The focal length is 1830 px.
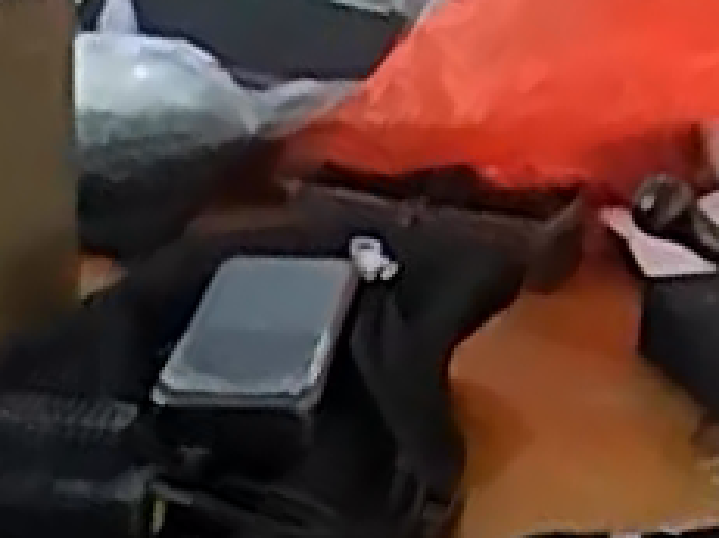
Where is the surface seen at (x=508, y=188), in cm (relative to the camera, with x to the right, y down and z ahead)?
(7.0, -3.8, 85.3)

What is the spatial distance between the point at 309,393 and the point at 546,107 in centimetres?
27.7

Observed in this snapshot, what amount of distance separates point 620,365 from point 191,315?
0.540ft

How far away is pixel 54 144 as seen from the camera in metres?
0.730

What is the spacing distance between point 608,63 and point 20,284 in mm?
286

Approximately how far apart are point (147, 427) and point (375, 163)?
1.078 feet

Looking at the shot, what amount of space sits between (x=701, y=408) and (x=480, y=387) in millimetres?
88

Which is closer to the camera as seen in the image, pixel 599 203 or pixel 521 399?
pixel 521 399

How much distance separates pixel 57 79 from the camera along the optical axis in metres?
0.725

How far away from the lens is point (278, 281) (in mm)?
660

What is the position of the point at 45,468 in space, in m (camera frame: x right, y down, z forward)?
(-0.087, 0.055, 0.519)

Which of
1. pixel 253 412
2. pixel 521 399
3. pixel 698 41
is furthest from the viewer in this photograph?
pixel 698 41

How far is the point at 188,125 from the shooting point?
2.807 ft

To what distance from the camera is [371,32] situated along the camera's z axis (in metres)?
0.914

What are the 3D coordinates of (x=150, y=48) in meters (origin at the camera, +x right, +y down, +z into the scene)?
(-0.096, -0.102, 0.865)

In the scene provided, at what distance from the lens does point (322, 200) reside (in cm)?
82.6

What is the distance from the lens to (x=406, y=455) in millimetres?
578

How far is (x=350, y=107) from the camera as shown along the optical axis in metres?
0.848

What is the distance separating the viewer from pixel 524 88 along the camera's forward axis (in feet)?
2.635

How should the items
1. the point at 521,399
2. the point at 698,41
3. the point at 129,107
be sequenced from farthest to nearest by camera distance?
1. the point at 129,107
2. the point at 698,41
3. the point at 521,399

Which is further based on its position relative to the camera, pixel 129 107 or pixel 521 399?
pixel 129 107

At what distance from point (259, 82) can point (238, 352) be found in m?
0.272

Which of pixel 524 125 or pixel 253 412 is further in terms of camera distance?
pixel 524 125
